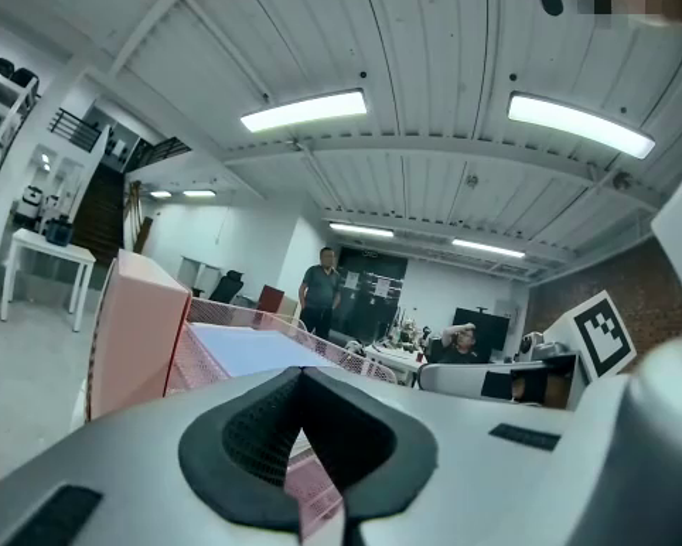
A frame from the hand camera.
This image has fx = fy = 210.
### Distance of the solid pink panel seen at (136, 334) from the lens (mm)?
119 mm.

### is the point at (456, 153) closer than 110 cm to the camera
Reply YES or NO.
NO.

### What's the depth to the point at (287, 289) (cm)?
372.5 cm.

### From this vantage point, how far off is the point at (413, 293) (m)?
4.804 m.

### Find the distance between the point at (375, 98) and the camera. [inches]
63.0 in.

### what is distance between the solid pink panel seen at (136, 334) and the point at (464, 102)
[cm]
230.0 cm.

